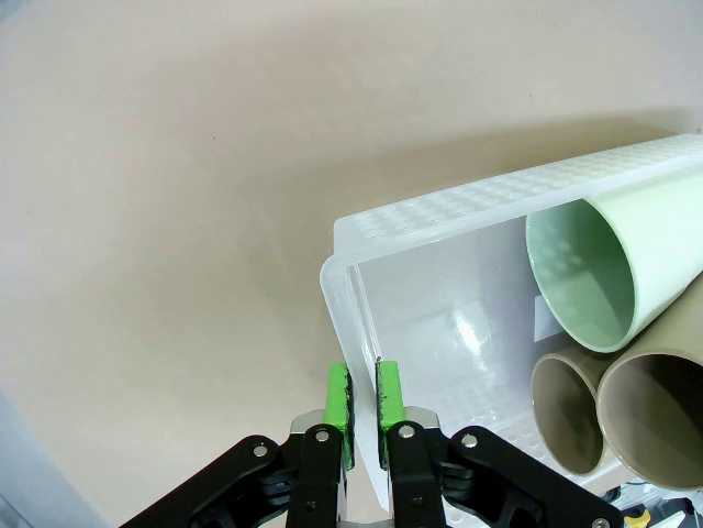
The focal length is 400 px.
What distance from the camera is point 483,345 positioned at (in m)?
0.26

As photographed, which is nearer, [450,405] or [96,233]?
[96,233]

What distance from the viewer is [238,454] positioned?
92 millimetres

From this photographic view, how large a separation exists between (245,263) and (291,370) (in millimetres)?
84

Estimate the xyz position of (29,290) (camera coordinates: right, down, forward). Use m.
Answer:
(-0.259, 0.017, 0.245)

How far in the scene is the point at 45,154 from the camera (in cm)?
20.5

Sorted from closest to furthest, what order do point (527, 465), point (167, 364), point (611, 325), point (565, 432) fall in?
point (527, 465)
point (611, 325)
point (565, 432)
point (167, 364)

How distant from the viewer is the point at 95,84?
0.19 meters

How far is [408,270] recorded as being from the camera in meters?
0.23

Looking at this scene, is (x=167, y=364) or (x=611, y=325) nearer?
(x=611, y=325)

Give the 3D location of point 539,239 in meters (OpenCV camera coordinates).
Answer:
(0.105, -0.017, 0.204)

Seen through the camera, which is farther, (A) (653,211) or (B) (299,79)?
(B) (299,79)

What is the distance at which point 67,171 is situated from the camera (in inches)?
8.31

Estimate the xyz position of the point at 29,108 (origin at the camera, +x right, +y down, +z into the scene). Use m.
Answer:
(-0.221, -0.111, 0.191)

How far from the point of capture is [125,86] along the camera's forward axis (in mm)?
193

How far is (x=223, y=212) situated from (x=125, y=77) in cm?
10.6

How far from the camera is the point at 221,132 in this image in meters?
0.21

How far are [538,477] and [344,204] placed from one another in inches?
7.01

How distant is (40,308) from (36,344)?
4.3 cm

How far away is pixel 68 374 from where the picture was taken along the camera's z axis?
276 mm

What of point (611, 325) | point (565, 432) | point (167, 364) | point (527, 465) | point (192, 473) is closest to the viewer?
point (527, 465)

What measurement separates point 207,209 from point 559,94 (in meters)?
0.22

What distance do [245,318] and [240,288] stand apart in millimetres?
22
